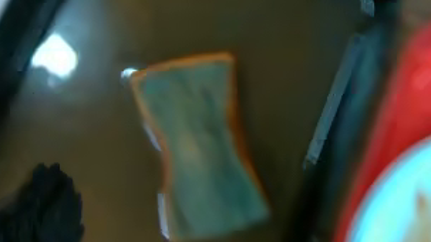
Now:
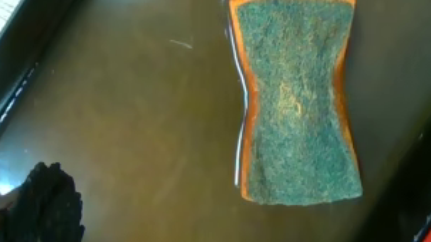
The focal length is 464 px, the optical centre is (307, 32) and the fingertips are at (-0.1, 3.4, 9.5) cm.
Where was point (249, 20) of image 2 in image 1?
[148, 90]
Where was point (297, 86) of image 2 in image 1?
[196, 134]
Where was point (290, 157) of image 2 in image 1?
[201, 195]
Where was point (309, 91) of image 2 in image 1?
[207, 138]
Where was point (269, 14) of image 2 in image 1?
[163, 83]
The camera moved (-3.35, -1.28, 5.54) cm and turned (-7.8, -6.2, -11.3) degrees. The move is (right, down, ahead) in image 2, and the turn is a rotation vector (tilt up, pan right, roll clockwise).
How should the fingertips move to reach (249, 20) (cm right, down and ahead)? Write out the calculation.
In image 1: (148, 90)
Lens distortion: small
Corrected for the turn = (148, 90) rotated by (7.8, 6.2, 11.3) degrees = (201, 0)
Parallax in x = 201 − 249 = -48 px
Pixels from centre = 201 − 307 = -106 px
Depth = (focal length × move right − pixels from centre × move ahead) ÷ parallax = (464 × (-3.35) − (-106) × 5.54) ÷ (-48) = (-1554.4 − (-587.24)) ÷ (-48) = -967.16 ÷ (-48) = 20.1 cm
Right of the camera = (x − centre x) × depth ÷ focal length = (249 − 307) × 20.1 ÷ 464 = -2.5 cm
Down from the camera = (y − centre y) × depth ÷ focal length = (20 − 32) × 20.1 ÷ 464 = -0.5 cm
From the fingertips = (right, down, depth) − fingertips = (-2.5, -0.5, 20.1) − (-0.1, 3.4, 9.5) = (-2.4, -3.9, 10.6) cm
Between the fingers? no
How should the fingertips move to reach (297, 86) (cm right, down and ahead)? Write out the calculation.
In image 1: (196, 134)
Lens distortion: small
Corrected for the turn = (196, 134) rotated by (7.8, 6.2, 11.3) degrees = (238, 50)
Parallax in x = 238 − 297 = -59 px
Pixels from centre = 238 − 307 = -69 px
Depth = (focal length × move right − pixels from centre × move ahead) ÷ parallax = (464 × (-3.35) − (-69) × 5.54) ÷ (-59) = (-1554.4 − (-382.26)) ÷ (-59) = -1172.14 ÷ (-59) = 19.9 cm
Right of the camera = (x − centre x) × depth ÷ focal length = (297 − 307) × 19.9 ÷ 464 = -0.4 cm
Down from the camera = (y − centre y) × depth ÷ focal length = (86 − 32) × 19.9 ÷ 464 = 2.3 cm
From the fingertips = (right, down, depth) − fingertips = (-0.4, 2.3, 19.9) − (-0.1, 3.4, 9.5) = (-0.3, -1.1, 10.4) cm
Between the fingers? no
